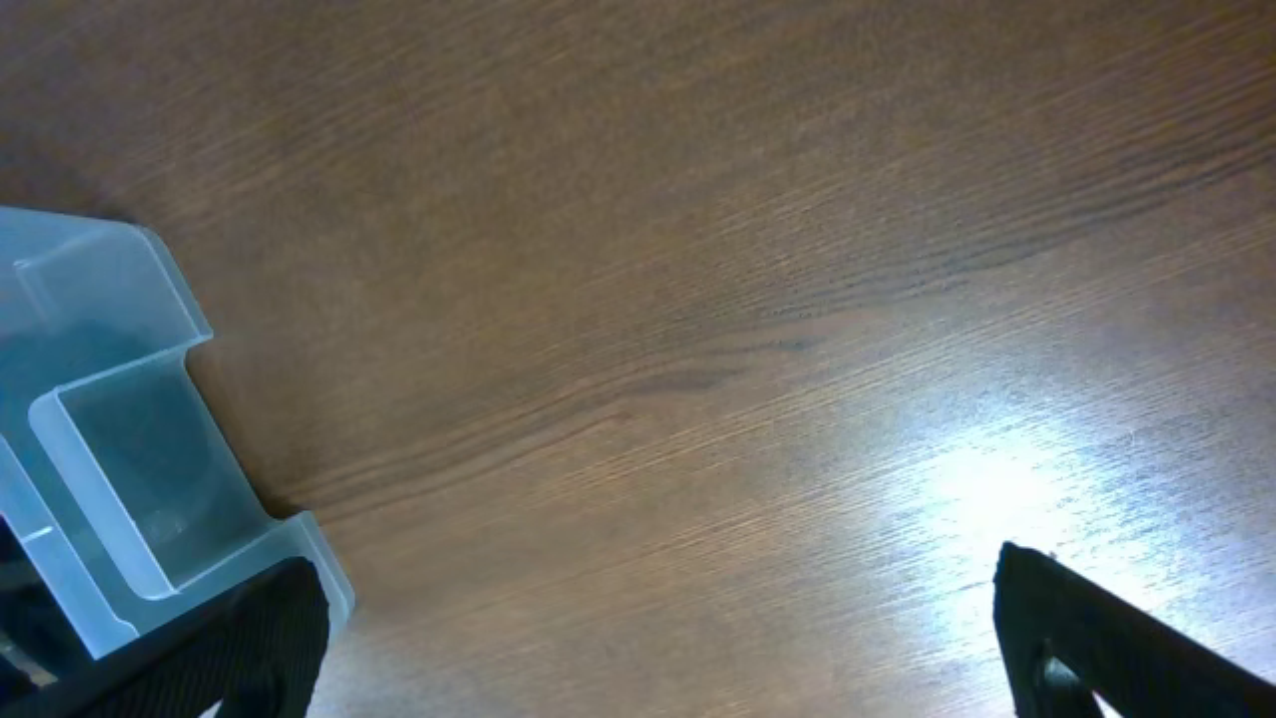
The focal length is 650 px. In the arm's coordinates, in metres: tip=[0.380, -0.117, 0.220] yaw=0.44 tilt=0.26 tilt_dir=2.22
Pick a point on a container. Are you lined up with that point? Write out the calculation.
Container: at (144, 529)
Where the gripper would land: (660, 347)
Gap right in the image ≈ -0.207 m
Gap up in the image ≈ -0.064 m
Image right, in the arm's axes = (cos(yaw), sin(yaw)) = (cos(0.44), sin(0.44)) = (0.905, 0.426)
Image up, in the arm's axes = (-sin(yaw), cos(yaw)) = (-0.426, 0.905)
Move = gap right × image right + gap up × image up = -0.207 × (0.905, 0.426) + (-0.064) × (-0.426, 0.905) = (-0.160, -0.146) m
Target = tip + move = (0.380, -0.117) + (-0.160, -0.146) = (0.220, -0.263) m
Distance to move = √((-0.160)² + (-0.146)²) = 0.217 m
Lined up (within 0.02 m)? 0.217 ≥ 0.02, so no
